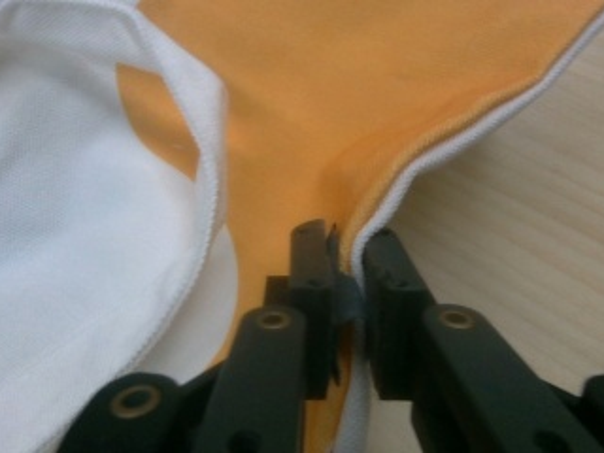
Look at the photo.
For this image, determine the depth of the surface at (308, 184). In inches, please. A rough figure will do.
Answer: 7
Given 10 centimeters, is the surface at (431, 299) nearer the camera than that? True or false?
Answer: True.
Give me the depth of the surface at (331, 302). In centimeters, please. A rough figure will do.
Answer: 8
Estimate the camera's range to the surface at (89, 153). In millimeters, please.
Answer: 180
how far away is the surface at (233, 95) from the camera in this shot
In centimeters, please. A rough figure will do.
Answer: 18
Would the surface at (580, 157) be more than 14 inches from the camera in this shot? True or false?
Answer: False.
